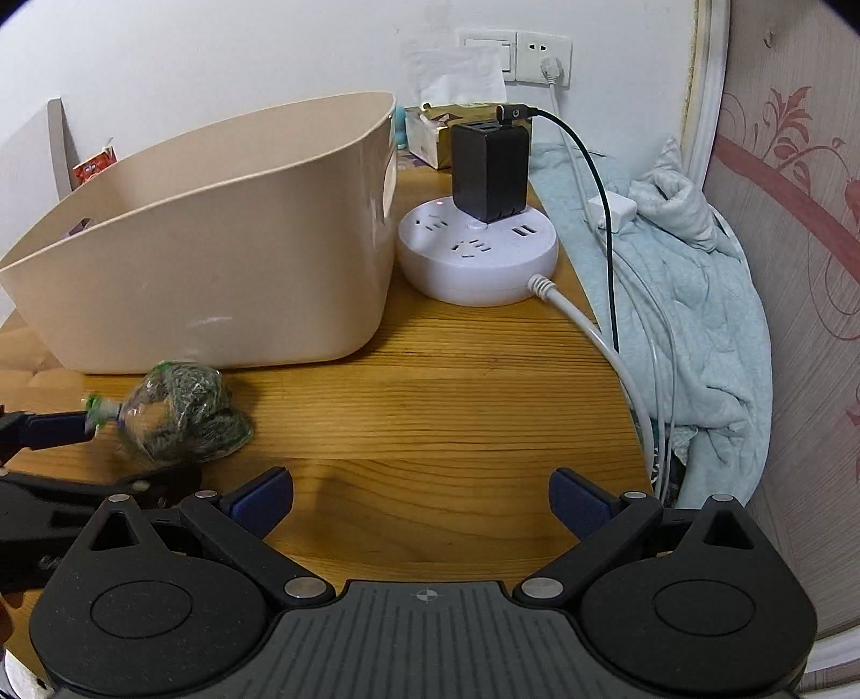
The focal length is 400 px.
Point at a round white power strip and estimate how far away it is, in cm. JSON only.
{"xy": [464, 261], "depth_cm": 23.8}
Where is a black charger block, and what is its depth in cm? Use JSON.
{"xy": [488, 151], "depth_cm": 22.7}
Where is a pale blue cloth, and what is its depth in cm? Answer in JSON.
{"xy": [709, 297], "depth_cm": 39.5}
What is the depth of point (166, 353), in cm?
20.2
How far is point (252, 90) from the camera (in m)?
0.489
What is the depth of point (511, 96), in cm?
51.1
